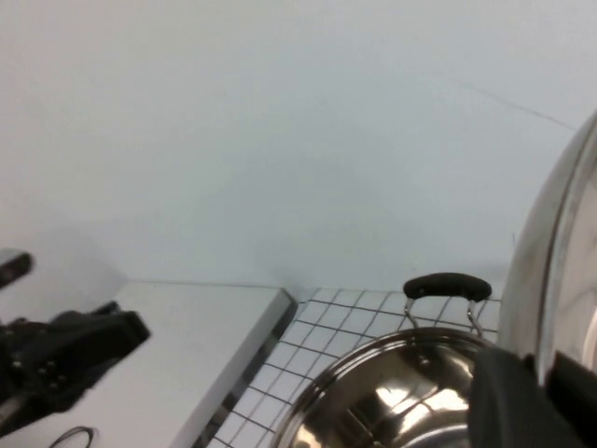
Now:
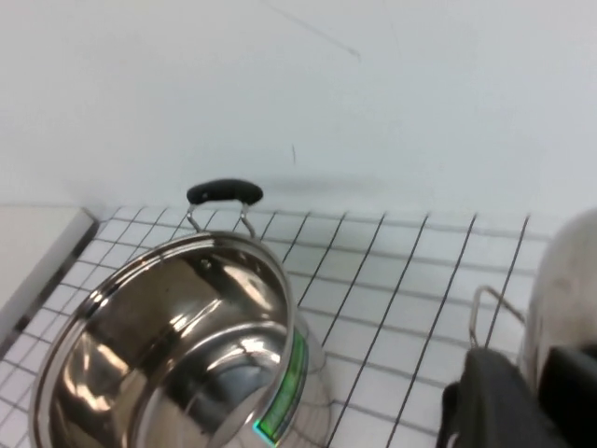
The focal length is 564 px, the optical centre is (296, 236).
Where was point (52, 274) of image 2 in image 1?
[254, 353]
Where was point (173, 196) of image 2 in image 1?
[372, 280]
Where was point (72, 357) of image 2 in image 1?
[294, 445]
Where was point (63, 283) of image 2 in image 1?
[268, 363]
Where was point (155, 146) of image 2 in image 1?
[359, 232]
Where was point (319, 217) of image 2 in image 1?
hidden
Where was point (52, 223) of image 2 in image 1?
[255, 303]
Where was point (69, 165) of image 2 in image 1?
[275, 250]
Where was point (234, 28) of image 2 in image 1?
[456, 119]
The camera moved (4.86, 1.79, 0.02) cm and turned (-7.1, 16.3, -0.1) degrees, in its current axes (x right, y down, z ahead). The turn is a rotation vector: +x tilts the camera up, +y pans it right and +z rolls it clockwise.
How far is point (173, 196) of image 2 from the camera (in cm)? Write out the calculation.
Match in image 1: (372, 280)
Lens distortion: small
With the camera's turn undone = (372, 280) rotated by (7.1, -16.3, 0.1) degrees = (210, 210)
Parallax in x = 210 - 173 = 37 px
Pixels from centre = 210 - 296 = -86 px
Depth = (focal length * move right - pixels from centre * move ahead) / parallax = (564 * 4.86 - (-86) * 0.02) / 37 = (2741.04 - (-1.72)) / 37 = 2742.76 / 37 = 74.1 cm
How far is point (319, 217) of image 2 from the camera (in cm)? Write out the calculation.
Match in image 1: hidden, so can't triangulate
Depth by eye: about 65.5 cm
